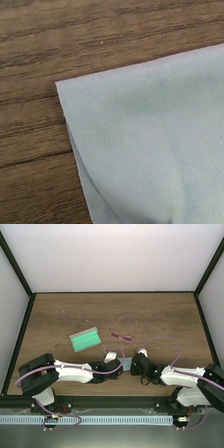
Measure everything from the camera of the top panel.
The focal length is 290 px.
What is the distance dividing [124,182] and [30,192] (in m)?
0.030

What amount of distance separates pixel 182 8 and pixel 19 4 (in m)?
0.058

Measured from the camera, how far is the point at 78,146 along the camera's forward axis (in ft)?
0.325

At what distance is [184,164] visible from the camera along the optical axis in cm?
9.8

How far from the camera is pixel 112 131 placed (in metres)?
0.099

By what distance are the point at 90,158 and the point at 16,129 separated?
1.03 inches

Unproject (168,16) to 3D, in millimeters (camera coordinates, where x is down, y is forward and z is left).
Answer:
(-36, 112, -21)

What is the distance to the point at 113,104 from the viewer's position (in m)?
0.100

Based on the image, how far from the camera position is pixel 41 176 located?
98 mm

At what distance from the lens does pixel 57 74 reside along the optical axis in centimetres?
10.6

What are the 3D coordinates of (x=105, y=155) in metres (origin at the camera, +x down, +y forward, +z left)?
(0.015, 0.098, 0.002)

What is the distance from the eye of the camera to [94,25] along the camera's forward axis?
4.34 inches

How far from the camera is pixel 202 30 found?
0.363 ft

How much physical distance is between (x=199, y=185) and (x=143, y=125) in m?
0.029

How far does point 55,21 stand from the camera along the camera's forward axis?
11.0 centimetres

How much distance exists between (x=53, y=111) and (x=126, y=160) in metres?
0.030

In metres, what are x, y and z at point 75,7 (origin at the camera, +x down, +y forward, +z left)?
(-0.037, 0.111, 0.013)

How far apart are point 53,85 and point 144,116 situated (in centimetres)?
3.3
